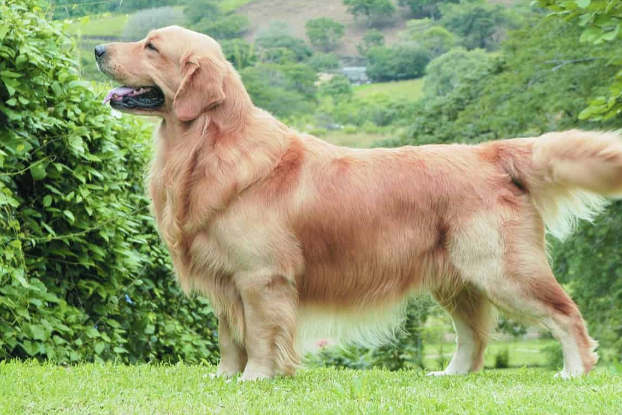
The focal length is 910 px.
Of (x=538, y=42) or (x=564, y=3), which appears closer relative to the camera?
(x=564, y=3)

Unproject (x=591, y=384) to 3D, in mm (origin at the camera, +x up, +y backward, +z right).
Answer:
(-1020, -5209, 1619)

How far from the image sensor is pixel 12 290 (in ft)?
19.7

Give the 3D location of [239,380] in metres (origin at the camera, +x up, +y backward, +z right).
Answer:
(-1.00, -5.31, -0.41)

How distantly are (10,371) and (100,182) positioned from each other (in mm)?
2134

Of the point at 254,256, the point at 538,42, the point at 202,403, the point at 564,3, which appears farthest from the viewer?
the point at 538,42

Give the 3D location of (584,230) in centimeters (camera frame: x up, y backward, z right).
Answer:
(-47, -1815, 550)

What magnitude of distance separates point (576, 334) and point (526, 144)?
1246 millimetres

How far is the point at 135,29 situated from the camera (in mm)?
44664

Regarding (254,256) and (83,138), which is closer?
(254,256)

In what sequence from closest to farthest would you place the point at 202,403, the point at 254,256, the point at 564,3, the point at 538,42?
the point at 202,403 → the point at 254,256 → the point at 564,3 → the point at 538,42

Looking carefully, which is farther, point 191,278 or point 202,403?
point 191,278

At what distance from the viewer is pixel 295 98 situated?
65958 mm

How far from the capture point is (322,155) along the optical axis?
5.70 meters

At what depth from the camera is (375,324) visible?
6012 mm

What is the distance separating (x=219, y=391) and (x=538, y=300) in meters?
2.05

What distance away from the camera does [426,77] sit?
60199 millimetres

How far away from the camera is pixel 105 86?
7.71 meters

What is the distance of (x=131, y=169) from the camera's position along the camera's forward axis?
792cm

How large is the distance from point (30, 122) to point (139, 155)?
1.64 m

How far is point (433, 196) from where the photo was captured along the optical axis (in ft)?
18.4

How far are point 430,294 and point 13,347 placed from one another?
9.29 ft

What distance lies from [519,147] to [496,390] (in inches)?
63.8
